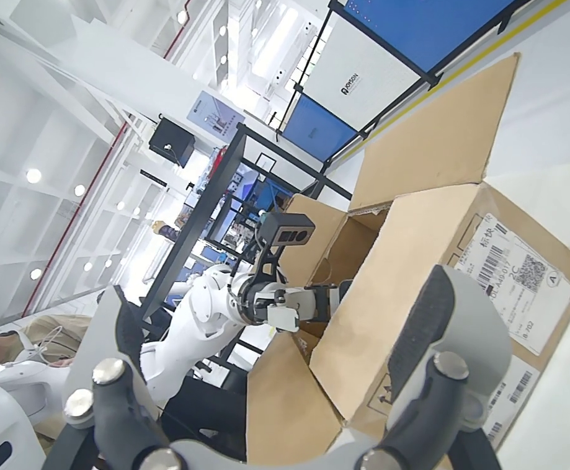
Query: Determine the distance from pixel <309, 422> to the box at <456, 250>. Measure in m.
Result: 0.207 m
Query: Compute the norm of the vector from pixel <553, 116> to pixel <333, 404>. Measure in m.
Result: 1.652 m
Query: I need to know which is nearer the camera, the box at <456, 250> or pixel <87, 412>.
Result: pixel <87, 412>
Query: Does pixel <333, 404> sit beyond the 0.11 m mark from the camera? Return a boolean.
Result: true
